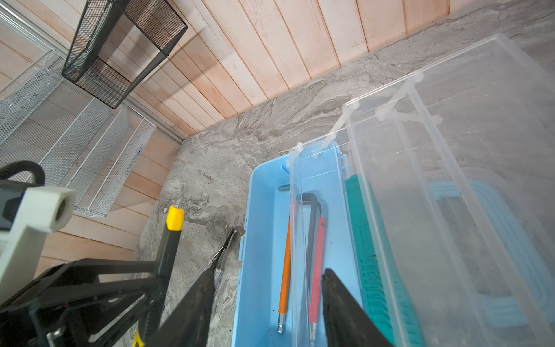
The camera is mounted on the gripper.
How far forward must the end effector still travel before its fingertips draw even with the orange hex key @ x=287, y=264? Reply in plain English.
Roughly 14.2 centimeters ahead of the tips.
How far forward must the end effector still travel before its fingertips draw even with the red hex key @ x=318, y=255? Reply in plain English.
Roughly 13.3 centimeters ahead of the tips.
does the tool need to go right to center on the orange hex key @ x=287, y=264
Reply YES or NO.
YES
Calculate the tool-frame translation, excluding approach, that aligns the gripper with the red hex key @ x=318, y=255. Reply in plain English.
Go 8.0 centimeters right and 13.8 centimeters down.
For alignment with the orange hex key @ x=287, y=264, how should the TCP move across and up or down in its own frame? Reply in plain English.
Go 3.7 centimeters right and 16.5 centimeters down.
